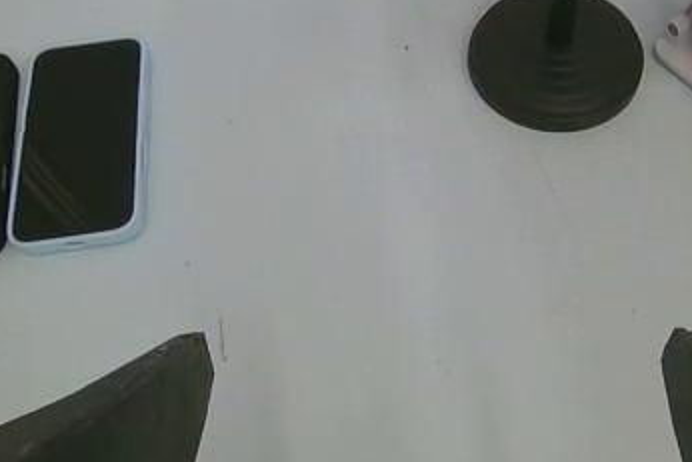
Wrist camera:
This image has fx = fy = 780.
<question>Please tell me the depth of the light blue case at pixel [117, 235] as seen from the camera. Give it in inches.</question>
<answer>17.4 in.</answer>
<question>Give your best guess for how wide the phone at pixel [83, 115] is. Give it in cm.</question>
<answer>7.9 cm.</answer>
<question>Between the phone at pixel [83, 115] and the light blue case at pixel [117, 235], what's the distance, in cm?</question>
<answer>8.9 cm.</answer>
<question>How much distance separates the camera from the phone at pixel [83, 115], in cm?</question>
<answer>47.5 cm.</answer>
